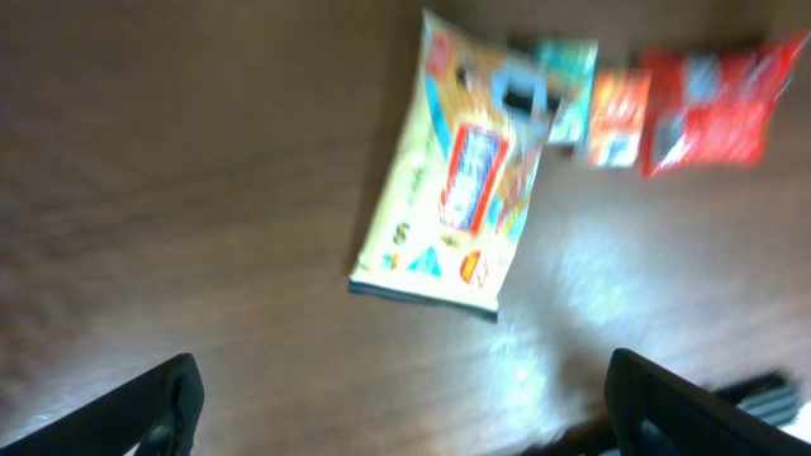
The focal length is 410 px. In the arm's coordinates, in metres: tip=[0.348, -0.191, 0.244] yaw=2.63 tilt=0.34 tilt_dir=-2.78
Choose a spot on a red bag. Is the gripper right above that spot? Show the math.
Red bag: pixel (716, 90)
Spot straight below the gripper: (336, 210)
Gap right in the picture ≈ 0.327 m
Gap up in the picture ≈ 0.104 m
Picture right, in the arm's axes = (cos(yaw), sin(yaw)) = (cos(2.63), sin(2.63)) = (-0.872, 0.490)
Picture up, in the arm's axes = (-sin(yaw), cos(yaw)) = (-0.490, -0.872)
Move = gap right · picture right + gap up · picture up = 0.327 · (-0.872, 0.490) + 0.104 · (-0.490, -0.872) = (-0.336, 0.070) m
Target = tip + move = (0.348, -0.191) + (-0.336, 0.070) = (0.012, -0.121) m
Length of the move = √((-0.336)² + 0.070²) = 0.343 m
Lined up (within 0.02 m)? 0.343 ≥ 0.02, so no
